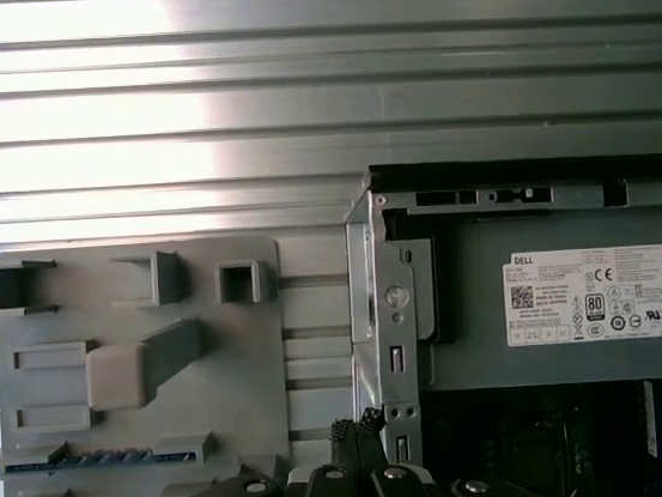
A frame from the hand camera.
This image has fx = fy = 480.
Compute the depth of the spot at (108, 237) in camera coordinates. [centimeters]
About 36.9 centimeters.
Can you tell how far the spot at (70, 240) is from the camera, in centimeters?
About 36.7 centimeters.
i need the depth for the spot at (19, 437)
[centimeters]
About 35.1 centimeters.
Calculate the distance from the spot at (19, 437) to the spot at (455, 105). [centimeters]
About 42.4 centimeters.
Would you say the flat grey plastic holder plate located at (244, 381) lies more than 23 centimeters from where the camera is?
Yes.
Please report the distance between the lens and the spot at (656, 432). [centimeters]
About 33.4 centimeters.
